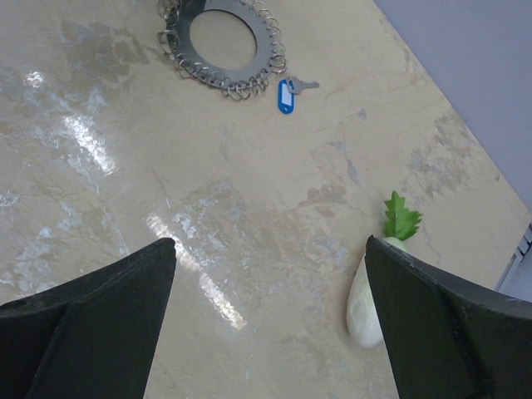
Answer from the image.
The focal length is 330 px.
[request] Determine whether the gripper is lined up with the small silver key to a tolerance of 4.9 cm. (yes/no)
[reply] No.
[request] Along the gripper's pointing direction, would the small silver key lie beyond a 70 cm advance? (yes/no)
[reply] No.
